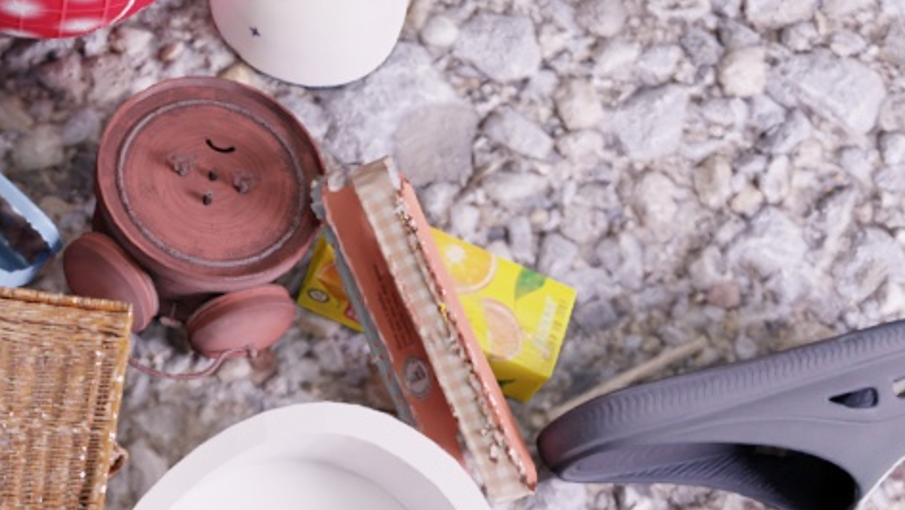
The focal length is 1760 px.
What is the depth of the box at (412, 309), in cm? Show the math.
Opposite edges: (350, 170), (498, 503)
Actual size ≈ 18.1 cm
Size in pixels = √((498 − 350)² + (503 − 170)²) = 364 px
Depth = focal length × actual size / size in pixels = 1760 × 18.1 / 364 = 87.5 cm
